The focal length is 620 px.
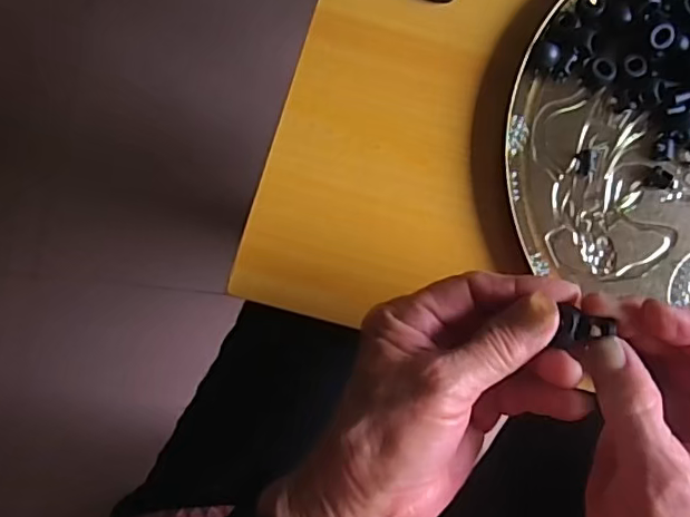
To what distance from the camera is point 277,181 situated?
13.90 inches

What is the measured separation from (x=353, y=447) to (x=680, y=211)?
0.771ft

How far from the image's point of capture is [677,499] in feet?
0.723

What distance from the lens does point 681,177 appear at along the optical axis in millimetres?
338

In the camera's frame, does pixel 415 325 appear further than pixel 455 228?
No

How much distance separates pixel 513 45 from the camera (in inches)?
13.38

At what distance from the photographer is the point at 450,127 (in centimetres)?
35.2

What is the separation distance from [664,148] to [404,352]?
20.4 cm

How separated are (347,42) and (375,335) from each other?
0.588ft

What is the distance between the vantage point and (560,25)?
1.113 feet

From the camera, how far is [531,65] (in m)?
0.341

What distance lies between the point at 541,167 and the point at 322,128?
127mm

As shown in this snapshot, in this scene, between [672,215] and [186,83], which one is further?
[186,83]

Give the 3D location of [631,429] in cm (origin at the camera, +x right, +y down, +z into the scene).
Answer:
(11.0, 6.6, 22.9)

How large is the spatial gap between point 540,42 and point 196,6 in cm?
75.7

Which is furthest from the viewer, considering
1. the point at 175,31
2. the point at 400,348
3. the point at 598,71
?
the point at 175,31

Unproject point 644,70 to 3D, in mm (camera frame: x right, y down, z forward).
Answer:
(173, -108, 332)

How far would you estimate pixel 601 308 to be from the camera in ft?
0.805

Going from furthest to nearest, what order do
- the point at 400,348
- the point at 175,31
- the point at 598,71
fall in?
the point at 175,31 > the point at 598,71 > the point at 400,348

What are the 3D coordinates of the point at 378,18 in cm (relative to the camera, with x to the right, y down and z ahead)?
(2.0, -14.0, 35.5)

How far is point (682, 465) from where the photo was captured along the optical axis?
0.224m

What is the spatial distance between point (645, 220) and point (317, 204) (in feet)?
0.623

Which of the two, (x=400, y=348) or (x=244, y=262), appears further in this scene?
(x=244, y=262)
